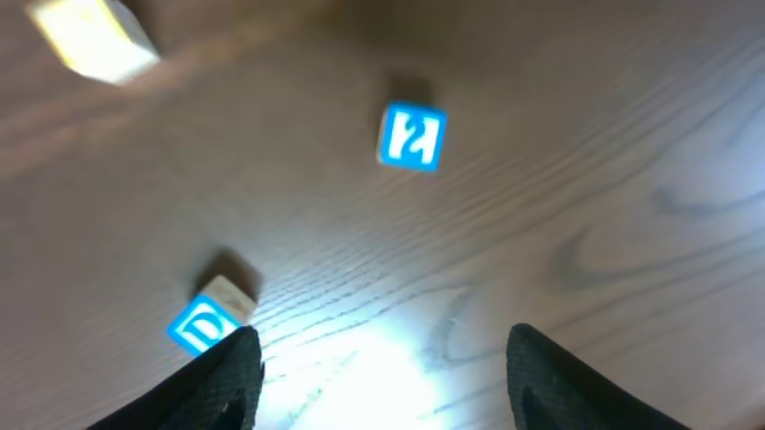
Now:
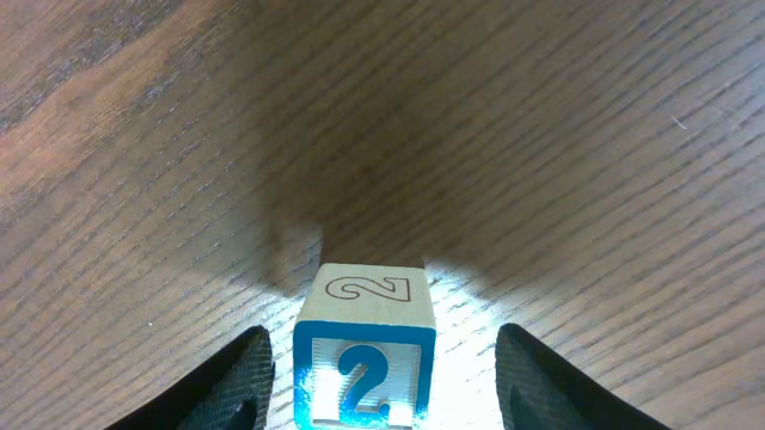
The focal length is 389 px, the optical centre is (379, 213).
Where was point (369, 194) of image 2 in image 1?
[412, 77]
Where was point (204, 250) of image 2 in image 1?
[325, 96]
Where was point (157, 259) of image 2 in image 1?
[298, 98]
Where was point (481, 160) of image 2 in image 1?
[464, 68]
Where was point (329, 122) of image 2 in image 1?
[398, 40]
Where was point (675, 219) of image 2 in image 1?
[547, 108]
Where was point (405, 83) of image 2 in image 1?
[435, 27]
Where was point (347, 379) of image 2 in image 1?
[407, 134]
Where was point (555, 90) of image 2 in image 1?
[498, 40]
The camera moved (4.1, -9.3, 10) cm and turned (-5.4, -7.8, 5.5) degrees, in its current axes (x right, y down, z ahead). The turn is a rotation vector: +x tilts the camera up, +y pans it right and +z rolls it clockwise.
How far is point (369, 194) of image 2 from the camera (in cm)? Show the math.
In image 1: (412, 77)
Lens distortion: small
With the camera's turn undone = (412, 77) rotated by (5.4, 7.8, -5.5) degrees = (453, 26)
Shift in y = 26 − 194 = -168 px
Pixels from centre = 26 − 213 = -187 px
Depth = (focal length × move down − pixels from centre × move ahead) ÷ shift = (389 × (-9.3) − (-187) × 10) ÷ (-168) = (-3617.7 − (-1870)) ÷ (-168) = -1747.7 ÷ (-168) = 10.4 cm
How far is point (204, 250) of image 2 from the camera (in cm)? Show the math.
In image 1: (325, 96)
Lens distortion: small
With the camera's turn undone = (325, 96) rotated by (5.4, 7.8, -5.5) degrees = (364, 60)
Shift in y = 60 − 250 = -190 px
Pixels from centre = 60 − 213 = -153 px
Depth = (focal length × move down − pixels from centre × move ahead) ÷ shift = (389 × (-9.3) − (-153) × 10) ÷ (-190) = (-3617.7 − (-1530)) ÷ (-190) = -2087.7 ÷ (-190) = 11.0 cm
